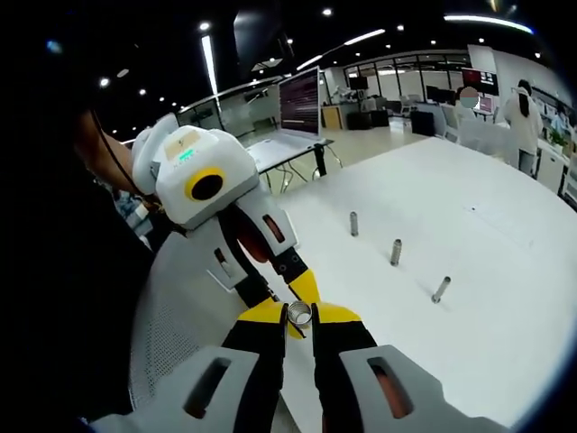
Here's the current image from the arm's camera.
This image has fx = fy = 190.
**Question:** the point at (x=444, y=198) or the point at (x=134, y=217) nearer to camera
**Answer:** Between the point at (x=444, y=198) and the point at (x=134, y=217), the lens is nearest to the point at (x=444, y=198).

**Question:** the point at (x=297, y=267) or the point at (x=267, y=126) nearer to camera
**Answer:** Between the point at (x=297, y=267) and the point at (x=267, y=126), the lens is nearest to the point at (x=297, y=267).

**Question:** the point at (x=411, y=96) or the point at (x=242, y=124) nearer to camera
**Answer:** Between the point at (x=411, y=96) and the point at (x=242, y=124), the lens is nearest to the point at (x=411, y=96).

